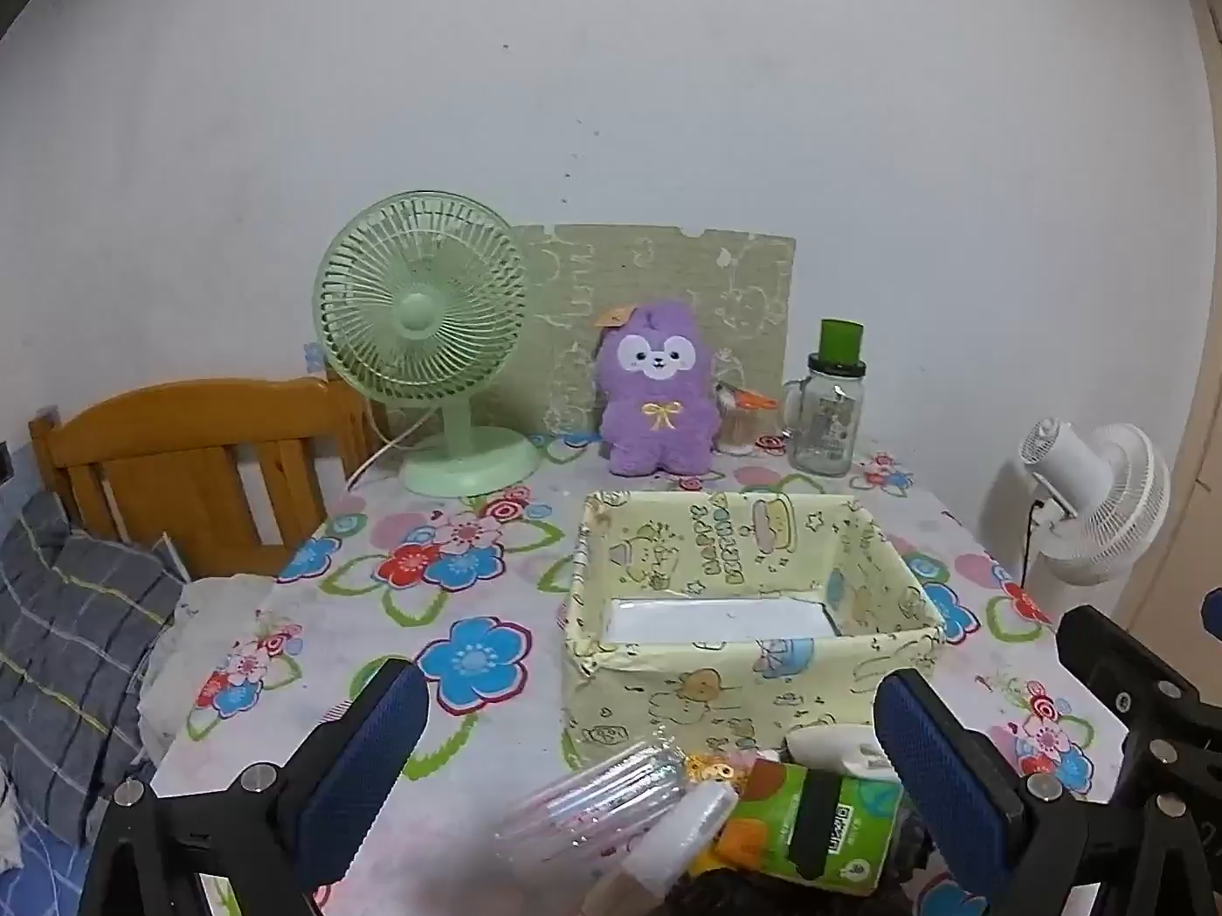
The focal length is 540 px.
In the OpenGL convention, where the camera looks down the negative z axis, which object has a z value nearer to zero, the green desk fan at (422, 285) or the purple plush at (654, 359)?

The green desk fan.

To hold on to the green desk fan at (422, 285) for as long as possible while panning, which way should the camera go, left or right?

Left.

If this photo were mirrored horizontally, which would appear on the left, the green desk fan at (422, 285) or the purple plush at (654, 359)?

The purple plush.

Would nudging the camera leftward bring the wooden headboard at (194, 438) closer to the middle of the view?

Yes.

